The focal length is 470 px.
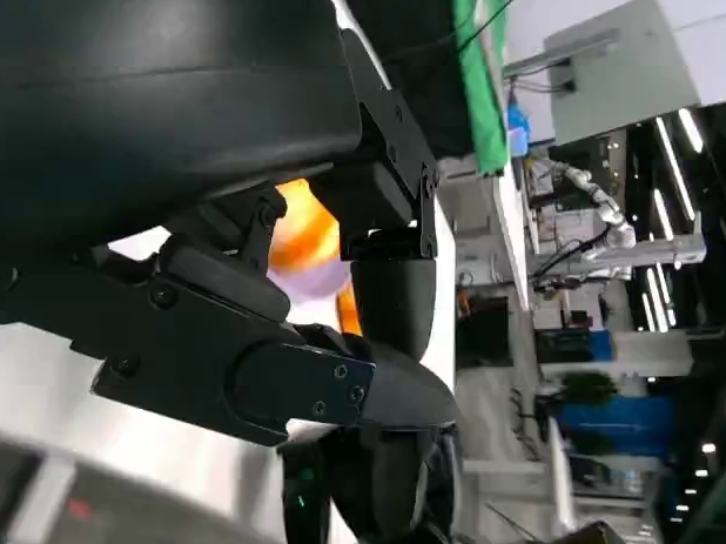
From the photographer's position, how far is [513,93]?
5.125 feet

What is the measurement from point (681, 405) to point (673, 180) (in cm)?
213.1

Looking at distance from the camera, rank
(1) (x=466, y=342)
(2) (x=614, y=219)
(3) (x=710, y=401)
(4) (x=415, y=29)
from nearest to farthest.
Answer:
1. (4) (x=415, y=29)
2. (2) (x=614, y=219)
3. (1) (x=466, y=342)
4. (3) (x=710, y=401)

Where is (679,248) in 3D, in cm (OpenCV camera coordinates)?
(151.2, -11.3, 217.0)

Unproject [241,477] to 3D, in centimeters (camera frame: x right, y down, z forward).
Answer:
(-7.2, 12.2, 27.3)

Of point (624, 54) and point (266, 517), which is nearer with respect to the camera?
point (266, 517)

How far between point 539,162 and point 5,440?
2.669 meters

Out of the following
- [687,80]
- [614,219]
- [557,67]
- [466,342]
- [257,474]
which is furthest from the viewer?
[466,342]

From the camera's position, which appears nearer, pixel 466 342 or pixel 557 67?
pixel 557 67

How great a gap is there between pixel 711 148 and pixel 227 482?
536.0cm

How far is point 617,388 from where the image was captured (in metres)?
4.409

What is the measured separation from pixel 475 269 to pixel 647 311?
2.830m

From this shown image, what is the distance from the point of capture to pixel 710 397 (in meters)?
4.071

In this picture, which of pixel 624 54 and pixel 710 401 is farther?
pixel 710 401

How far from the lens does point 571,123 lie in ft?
4.419

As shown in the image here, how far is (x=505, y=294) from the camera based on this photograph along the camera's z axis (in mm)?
2711

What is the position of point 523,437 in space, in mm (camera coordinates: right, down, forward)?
(1432, 1488, 4092)

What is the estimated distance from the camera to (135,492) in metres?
0.210

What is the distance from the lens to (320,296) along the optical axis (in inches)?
13.74

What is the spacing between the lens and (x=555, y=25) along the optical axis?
2.000 meters

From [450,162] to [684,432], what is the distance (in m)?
4.424

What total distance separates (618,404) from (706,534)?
1189mm

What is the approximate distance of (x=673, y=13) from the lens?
6.209 ft
